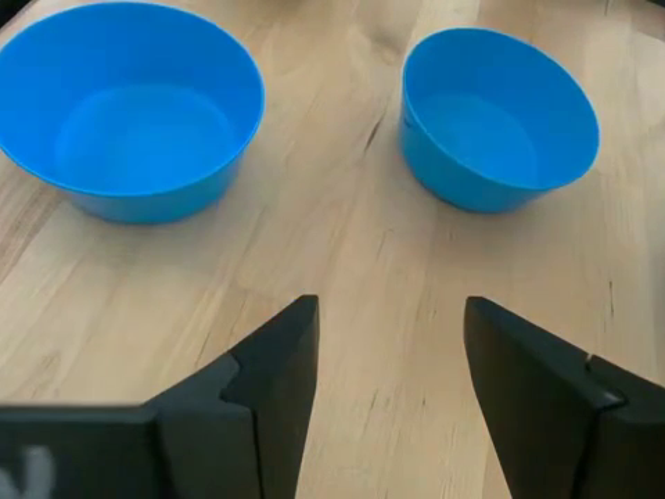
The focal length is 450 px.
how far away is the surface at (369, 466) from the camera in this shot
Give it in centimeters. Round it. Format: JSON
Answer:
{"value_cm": 20}
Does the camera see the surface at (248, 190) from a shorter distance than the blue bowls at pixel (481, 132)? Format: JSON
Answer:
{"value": true}
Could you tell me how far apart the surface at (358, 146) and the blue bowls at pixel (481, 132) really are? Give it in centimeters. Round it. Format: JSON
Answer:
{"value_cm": 9}
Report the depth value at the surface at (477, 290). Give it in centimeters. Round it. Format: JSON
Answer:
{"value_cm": 26}
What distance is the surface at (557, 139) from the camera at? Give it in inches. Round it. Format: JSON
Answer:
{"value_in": 11}
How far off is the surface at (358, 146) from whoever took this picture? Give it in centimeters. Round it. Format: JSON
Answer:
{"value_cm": 31}
